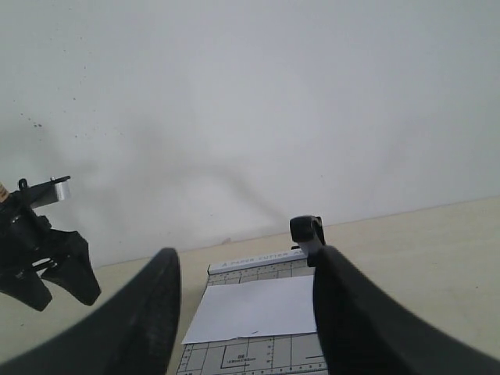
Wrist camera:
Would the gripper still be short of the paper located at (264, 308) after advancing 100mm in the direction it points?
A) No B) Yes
B

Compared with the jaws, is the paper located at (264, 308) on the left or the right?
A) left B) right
B

